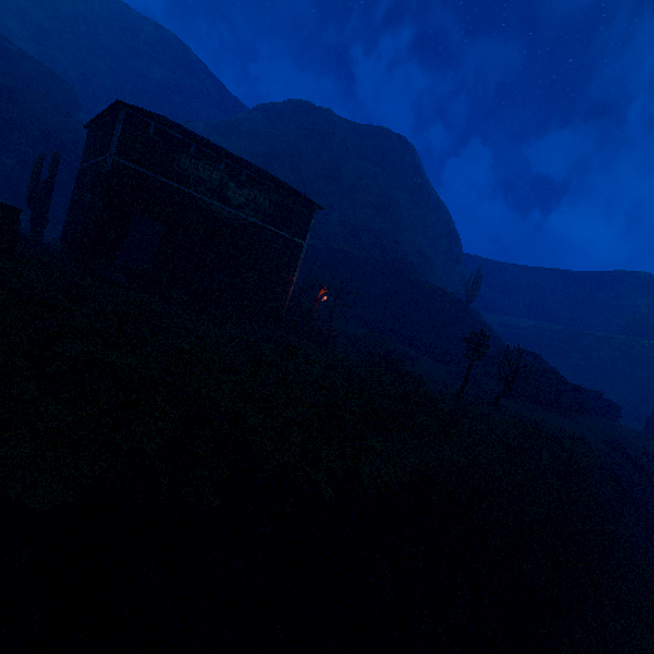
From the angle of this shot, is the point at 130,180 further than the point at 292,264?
No

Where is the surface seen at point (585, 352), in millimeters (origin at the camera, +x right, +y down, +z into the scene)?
(36677, 3595, 65185)

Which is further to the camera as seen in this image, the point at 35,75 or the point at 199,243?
the point at 35,75

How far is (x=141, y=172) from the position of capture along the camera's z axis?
73.0 feet

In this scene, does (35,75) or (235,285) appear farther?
(35,75)

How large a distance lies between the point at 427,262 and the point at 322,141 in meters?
21.1

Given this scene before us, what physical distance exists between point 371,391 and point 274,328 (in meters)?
10.5

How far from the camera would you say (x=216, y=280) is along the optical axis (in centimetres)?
2484

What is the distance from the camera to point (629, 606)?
1408cm

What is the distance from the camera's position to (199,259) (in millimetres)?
24238

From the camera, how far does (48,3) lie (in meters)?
89.5

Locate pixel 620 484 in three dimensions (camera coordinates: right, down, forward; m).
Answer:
(13.40, 7.14, 20.28)

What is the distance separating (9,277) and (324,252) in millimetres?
33078

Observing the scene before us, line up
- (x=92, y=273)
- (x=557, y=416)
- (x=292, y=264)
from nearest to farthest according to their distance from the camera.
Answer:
1. (x=92, y=273)
2. (x=292, y=264)
3. (x=557, y=416)

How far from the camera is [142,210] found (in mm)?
22518

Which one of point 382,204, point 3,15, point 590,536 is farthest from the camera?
point 3,15

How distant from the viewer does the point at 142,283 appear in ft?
66.6

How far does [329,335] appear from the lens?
28.0 metres

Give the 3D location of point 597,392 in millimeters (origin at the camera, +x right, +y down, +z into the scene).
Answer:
(22814, 5514, 38328)

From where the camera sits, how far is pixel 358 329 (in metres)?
36.0

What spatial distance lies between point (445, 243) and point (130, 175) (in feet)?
166

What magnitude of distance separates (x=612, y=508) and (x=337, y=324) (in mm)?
22522

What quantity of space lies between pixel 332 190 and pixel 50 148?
27962mm
